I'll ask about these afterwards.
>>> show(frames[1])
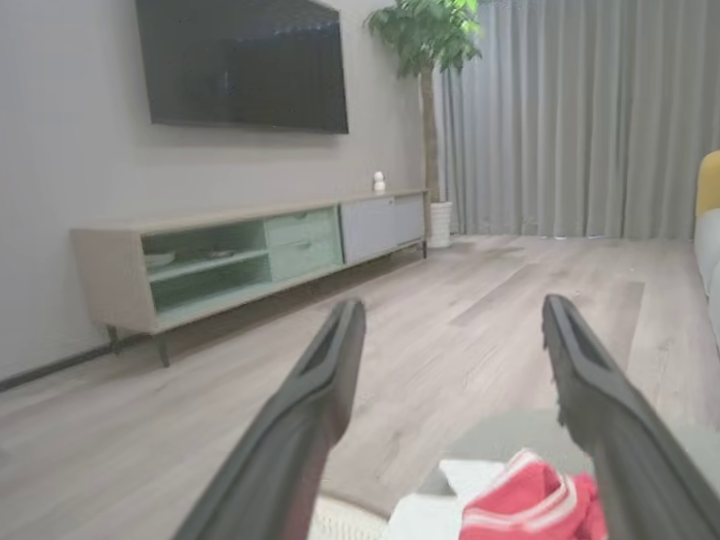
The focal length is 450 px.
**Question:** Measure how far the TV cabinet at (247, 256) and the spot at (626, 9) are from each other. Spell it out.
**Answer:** three hundred twenty-seven centimetres

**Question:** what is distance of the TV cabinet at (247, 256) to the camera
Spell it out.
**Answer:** two hundred five centimetres

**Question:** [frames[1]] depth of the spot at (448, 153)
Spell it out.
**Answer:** four hundred seventeen centimetres

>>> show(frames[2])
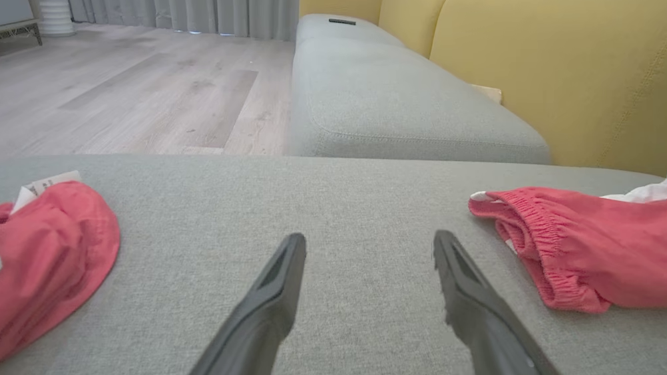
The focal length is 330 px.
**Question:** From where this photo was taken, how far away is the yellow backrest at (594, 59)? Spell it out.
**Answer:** sixty-five centimetres

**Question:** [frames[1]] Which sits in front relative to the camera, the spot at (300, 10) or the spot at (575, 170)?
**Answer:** the spot at (300, 10)

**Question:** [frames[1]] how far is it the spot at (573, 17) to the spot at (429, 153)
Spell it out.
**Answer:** one hundred fifty-seven centimetres

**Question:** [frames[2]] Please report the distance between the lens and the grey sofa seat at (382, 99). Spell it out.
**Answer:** seventy-one centimetres

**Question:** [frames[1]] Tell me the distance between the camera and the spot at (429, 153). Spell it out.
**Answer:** three hundred fifty-three centimetres

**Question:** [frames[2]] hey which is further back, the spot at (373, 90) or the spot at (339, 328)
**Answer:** the spot at (373, 90)

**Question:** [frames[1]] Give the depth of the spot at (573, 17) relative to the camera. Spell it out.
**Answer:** three hundred twenty-seven centimetres

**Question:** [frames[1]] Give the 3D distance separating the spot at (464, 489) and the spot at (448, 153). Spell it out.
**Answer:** four hundred seven centimetres

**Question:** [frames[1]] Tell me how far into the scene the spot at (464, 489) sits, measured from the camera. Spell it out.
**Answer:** thirty-eight centimetres

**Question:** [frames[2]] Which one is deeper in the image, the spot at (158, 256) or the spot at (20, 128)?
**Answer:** the spot at (20, 128)

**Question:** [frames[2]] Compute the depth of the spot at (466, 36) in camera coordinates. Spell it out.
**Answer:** one hundred twenty-two centimetres

